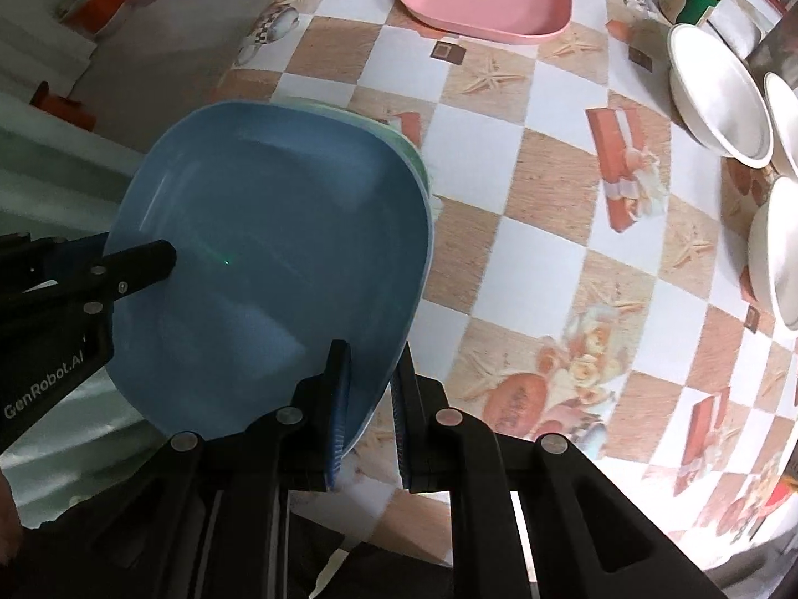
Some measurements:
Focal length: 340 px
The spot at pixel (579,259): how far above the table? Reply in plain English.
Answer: It's 0mm up.
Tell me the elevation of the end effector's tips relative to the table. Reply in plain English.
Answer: The tips are 78mm up.
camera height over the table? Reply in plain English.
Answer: It's 207mm up.
